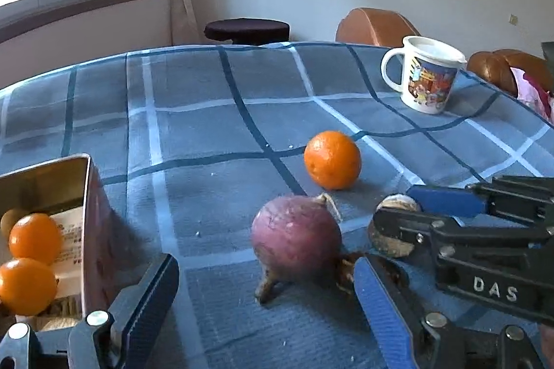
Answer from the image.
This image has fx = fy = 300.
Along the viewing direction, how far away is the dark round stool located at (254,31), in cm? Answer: 187.0 centimetres
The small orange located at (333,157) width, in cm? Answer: 4.4 centimetres
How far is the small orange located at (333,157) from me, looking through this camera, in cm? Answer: 21.8 centimetres
